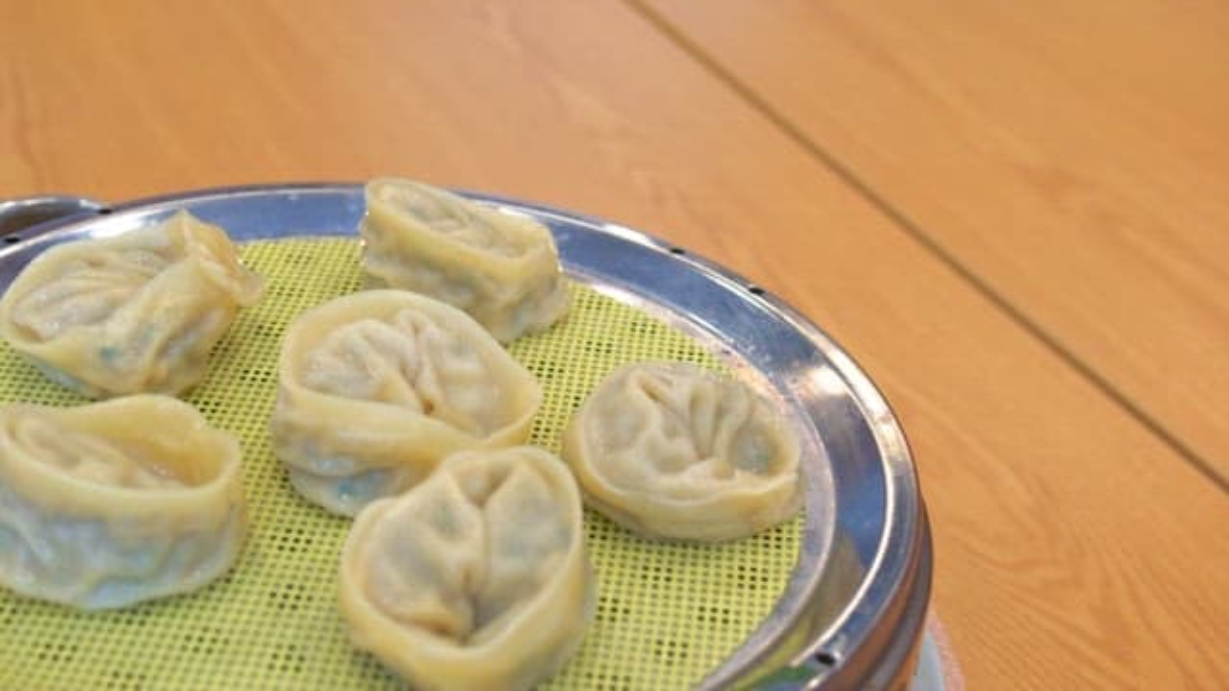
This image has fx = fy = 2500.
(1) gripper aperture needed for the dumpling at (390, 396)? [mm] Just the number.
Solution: 58
